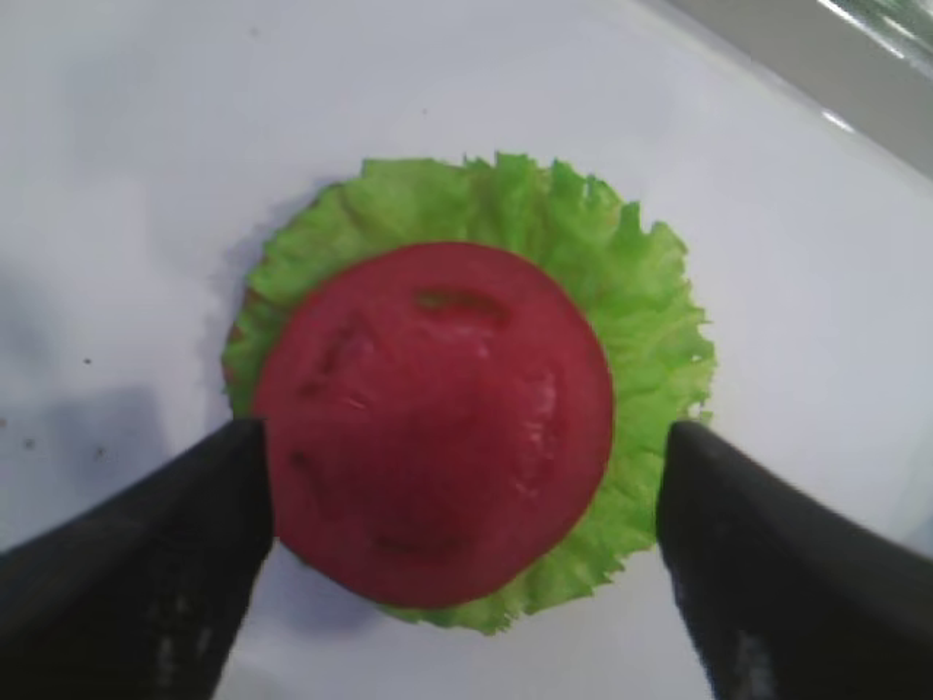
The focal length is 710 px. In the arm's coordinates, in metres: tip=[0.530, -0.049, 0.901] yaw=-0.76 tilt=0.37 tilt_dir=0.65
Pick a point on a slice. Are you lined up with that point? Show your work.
Slice: pixel (432, 400)
Going straight down, the gripper lands at: (459, 444)
Offset right in the picture: about -0.006 m
Offset up in the picture: about 0.009 m
Picture right, in the arm's axes = (cos(yaw), sin(yaw)) = (cos(-0.76), sin(-0.76)) = (0.725, -0.689)
Picture up, in the arm's axes = (-sin(yaw), cos(yaw)) = (0.689, 0.725)
Move = offset right * picture right + offset up * picture up = -0.006 * (0.725, -0.689) + 0.009 * (0.689, 0.725) = (0.002, 0.011) m
New position = tip + move = (0.530, -0.049) + (0.002, 0.011) = (0.532, -0.038) m
Length of the move = sqrt(0.002^2 + 0.011^2) = 0.011 m
Lined up (within 0.02 m)? 0.011 < 0.02, so yes
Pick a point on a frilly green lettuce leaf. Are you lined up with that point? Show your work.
Frilly green lettuce leaf: pixel (559, 218)
Going straight down, the gripper lands at: (459, 444)
Offset right in the picture: about 0.024 m
Offset up in the picture: about 0.050 m
Picture right, in the arm's axes = (cos(yaw), sin(yaw)) = (cos(-0.76), sin(-0.76)) = (0.725, -0.689)
Picture up, in the arm's axes = (-sin(yaw), cos(yaw)) = (0.689, 0.725)
Move = offset right * picture right + offset up * picture up = 0.024 * (0.725, -0.689) + 0.050 * (0.689, 0.725) = (0.052, 0.020) m
New position = tip + move = (0.530, -0.049) + (0.052, 0.020) = (0.582, -0.029) m
Length of the move = sqrt(0.052^2 + 0.020^2) = 0.056 m
Lined up (within 0.02 m)? 0.056 >= 0.02, so no
